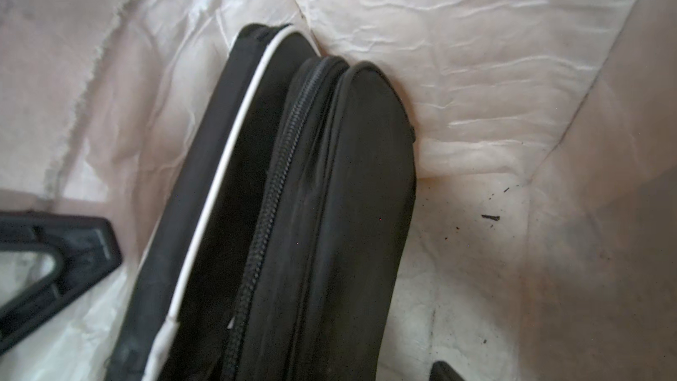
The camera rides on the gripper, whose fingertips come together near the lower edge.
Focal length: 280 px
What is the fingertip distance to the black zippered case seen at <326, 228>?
Approx. 1.9 inches.
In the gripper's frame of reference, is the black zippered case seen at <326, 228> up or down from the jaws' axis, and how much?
Up: 1.4 inches.
